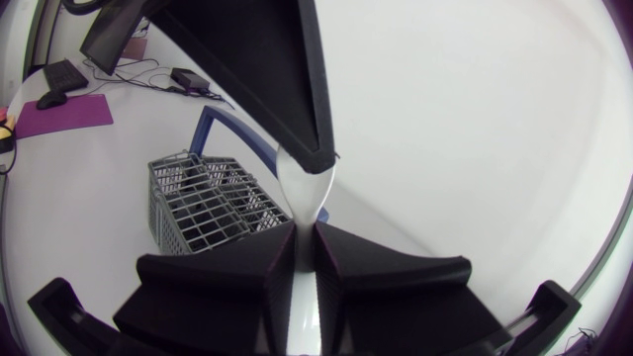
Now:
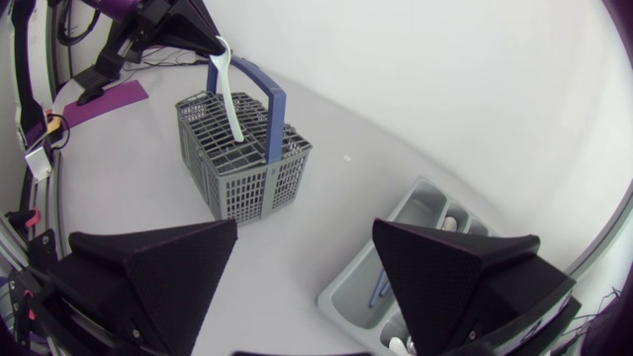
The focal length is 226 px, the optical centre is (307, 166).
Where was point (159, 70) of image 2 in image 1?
[129, 88]
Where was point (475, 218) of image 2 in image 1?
hidden
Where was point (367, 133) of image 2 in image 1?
[347, 205]
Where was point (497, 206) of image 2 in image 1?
hidden
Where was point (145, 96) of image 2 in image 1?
[110, 121]
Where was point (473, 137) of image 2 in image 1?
[453, 215]
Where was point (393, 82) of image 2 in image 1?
[380, 154]
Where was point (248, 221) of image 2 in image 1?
hidden
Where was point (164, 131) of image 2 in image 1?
[127, 178]
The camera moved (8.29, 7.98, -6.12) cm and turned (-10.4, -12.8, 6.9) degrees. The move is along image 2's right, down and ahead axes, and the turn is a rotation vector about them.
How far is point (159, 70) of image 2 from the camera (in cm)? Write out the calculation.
Same point in image 1: (129, 88)
Lens distortion: too large to triangulate
Estimated depth ~ 79.4 cm
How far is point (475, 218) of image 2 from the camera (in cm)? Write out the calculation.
Same point in image 1: hidden, so can't triangulate
Estimated depth ~ 37.8 cm
